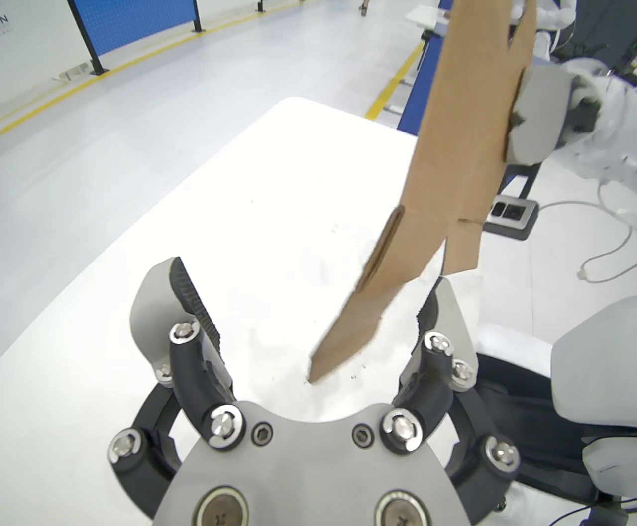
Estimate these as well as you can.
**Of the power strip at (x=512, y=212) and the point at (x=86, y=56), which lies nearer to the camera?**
the power strip at (x=512, y=212)

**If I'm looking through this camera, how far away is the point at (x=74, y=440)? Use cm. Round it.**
25 cm

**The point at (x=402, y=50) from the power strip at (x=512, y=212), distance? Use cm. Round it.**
425 cm

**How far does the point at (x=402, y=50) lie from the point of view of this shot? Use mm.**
3093 mm

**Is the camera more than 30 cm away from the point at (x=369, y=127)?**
yes

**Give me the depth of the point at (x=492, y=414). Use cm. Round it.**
67 cm

